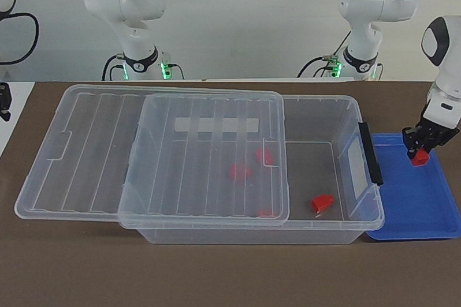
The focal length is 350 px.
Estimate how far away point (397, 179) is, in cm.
102.0
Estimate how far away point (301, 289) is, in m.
0.843
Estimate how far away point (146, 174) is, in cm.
81.2
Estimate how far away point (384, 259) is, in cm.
89.0
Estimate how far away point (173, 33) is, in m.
1.814
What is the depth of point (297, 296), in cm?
83.8
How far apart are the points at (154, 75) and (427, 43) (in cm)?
94.5
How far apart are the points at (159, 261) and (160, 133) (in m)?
0.318
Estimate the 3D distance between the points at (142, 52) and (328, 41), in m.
1.041
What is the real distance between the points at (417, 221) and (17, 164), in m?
1.134
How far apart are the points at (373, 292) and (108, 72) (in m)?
1.230
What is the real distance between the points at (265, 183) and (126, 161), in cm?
33.3
